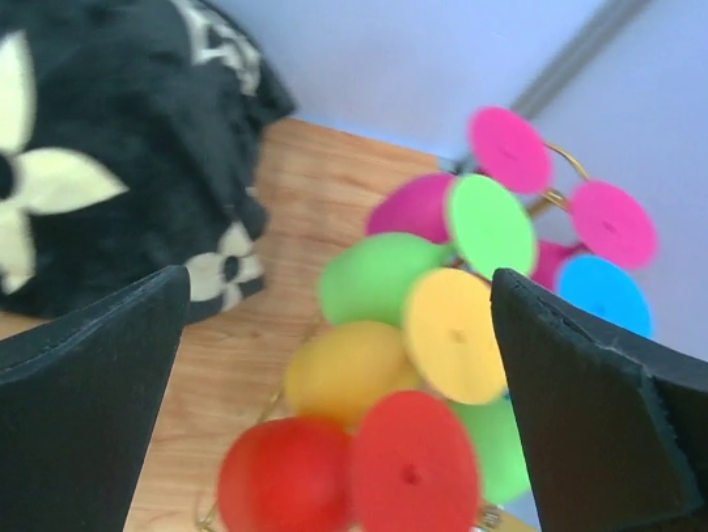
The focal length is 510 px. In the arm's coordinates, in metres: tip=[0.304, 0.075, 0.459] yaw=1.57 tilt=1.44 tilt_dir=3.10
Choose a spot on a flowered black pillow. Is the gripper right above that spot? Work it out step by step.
Flowered black pillow: at (111, 102)
Spot straight below the gripper: (201, 462)
Error right in the picture: about -0.125 m
Error up in the picture: about 0.221 m
Picture right, in the arm's axes = (cos(yaw), sin(yaw)) = (cos(1.57), sin(1.57)) = (0.001, 1.000)
Picture up, in the arm's axes = (-sin(yaw), cos(yaw)) = (-1.000, 0.001)
Move = error right * picture right + error up * picture up = -0.125 * (0.001, 1.000) + 0.221 * (-1.000, 0.001) = (-0.221, -0.125) m
New position = tip + move = (0.304, 0.075) + (-0.221, -0.125) = (0.083, -0.050) m
Distance to move = sqrt((-0.221)^2 + (-0.125)^2) = 0.254 m
Lined up (within 0.02 m)? 0.254 >= 0.02, so no
